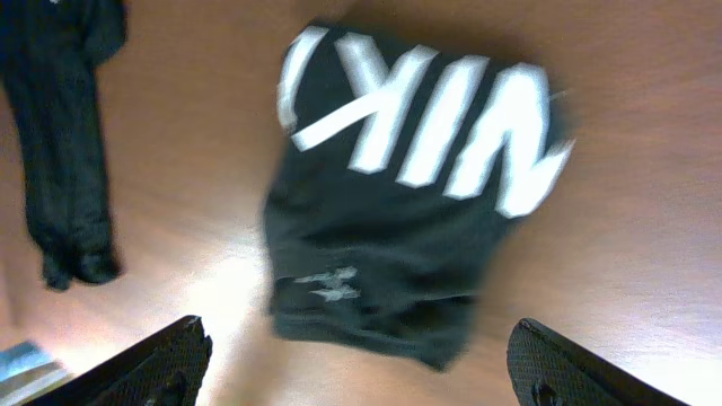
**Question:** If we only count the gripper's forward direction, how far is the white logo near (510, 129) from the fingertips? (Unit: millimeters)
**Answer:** Approximately 155 millimetres

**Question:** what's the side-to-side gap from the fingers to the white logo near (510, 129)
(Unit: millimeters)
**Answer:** 94 millimetres right

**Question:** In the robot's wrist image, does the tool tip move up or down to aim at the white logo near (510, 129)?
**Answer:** Up

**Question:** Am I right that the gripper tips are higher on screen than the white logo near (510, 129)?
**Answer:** No

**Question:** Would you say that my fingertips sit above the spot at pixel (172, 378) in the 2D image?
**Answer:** Yes

